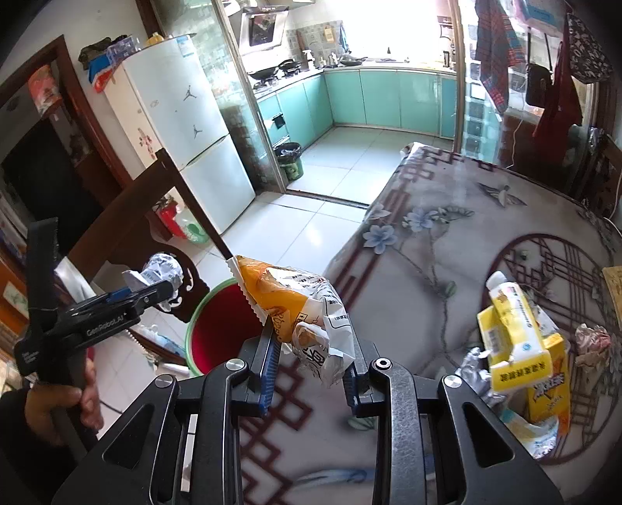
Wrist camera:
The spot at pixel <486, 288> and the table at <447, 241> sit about 109 millimeters from each other.
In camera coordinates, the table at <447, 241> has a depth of 356 millimeters.
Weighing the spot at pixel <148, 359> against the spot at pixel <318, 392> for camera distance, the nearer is the spot at pixel <318, 392>.
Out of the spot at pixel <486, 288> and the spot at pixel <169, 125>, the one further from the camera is the spot at pixel <169, 125>.
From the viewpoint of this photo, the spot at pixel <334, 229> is 1498 millimeters away.
